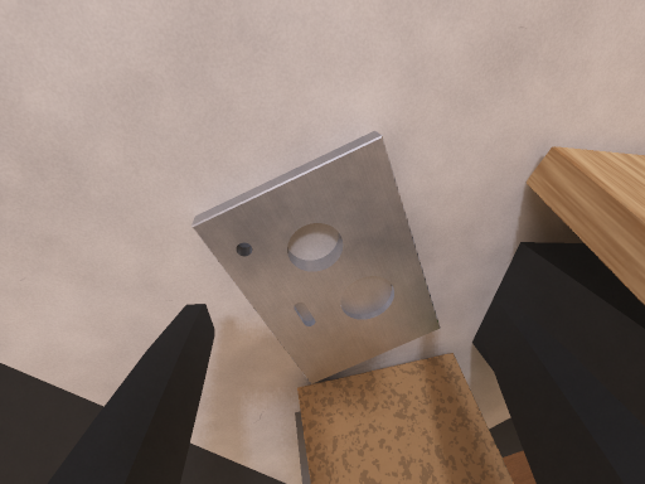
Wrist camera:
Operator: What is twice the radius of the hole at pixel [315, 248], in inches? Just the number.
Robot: 0.8
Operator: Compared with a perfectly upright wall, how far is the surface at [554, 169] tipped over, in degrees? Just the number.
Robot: 0
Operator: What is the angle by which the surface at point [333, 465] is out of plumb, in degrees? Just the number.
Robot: 20
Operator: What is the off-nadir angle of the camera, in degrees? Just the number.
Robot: 32
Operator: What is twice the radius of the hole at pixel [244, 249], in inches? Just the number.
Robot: 0.2
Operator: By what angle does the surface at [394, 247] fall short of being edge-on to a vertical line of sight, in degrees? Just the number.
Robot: 90
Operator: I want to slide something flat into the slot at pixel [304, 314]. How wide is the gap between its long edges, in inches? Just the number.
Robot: 0.2
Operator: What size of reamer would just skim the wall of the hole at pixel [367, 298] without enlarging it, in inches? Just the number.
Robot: 0.9
